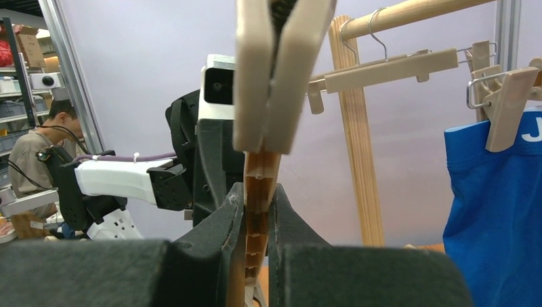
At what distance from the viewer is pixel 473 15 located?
2.128ft

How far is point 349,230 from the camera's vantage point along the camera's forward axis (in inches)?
31.84

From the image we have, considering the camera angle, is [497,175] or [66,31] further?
[66,31]

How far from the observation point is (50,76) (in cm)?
70.7

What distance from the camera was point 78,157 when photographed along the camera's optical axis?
1.601ft

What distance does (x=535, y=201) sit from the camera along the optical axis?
0.206m

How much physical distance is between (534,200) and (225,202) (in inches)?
8.98

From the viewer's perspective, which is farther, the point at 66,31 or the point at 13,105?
the point at 13,105

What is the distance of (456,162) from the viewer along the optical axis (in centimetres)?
19.7

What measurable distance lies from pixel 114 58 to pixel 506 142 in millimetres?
794

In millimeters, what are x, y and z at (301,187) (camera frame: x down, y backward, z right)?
(91, -780, 83)

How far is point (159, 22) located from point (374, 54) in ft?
1.689

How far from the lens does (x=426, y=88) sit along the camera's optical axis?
0.699 meters

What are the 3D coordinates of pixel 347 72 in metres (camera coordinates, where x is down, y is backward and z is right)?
(-0.124, -0.441, 0.116)

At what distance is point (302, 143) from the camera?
0.747m

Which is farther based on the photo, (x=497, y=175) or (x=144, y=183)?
(x=144, y=183)

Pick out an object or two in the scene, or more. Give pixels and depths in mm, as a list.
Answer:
- empty clip [282,58]: 59 mm

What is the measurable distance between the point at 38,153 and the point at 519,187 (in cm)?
159.5
